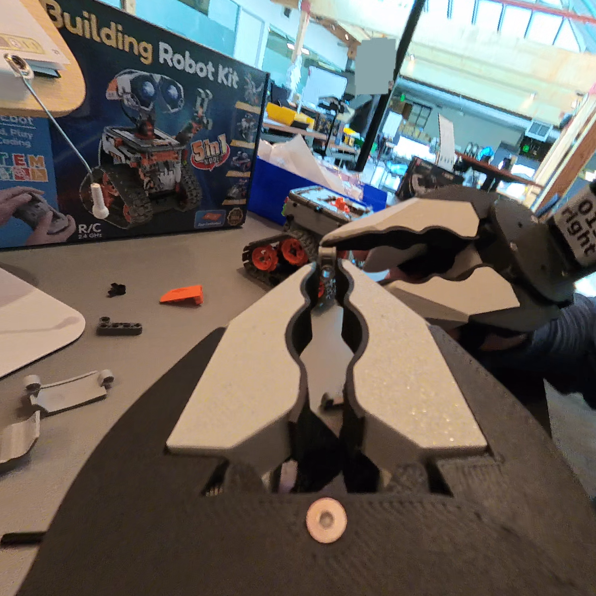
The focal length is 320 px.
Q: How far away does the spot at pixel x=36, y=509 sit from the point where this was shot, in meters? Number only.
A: 0.177
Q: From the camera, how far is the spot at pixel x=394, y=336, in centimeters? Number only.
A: 8.8
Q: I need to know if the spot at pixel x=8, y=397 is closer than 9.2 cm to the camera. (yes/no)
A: no
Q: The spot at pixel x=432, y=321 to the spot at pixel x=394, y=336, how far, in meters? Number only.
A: 0.072
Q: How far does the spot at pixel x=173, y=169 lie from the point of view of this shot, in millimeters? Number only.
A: 418
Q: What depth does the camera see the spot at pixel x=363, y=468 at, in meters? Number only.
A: 0.219
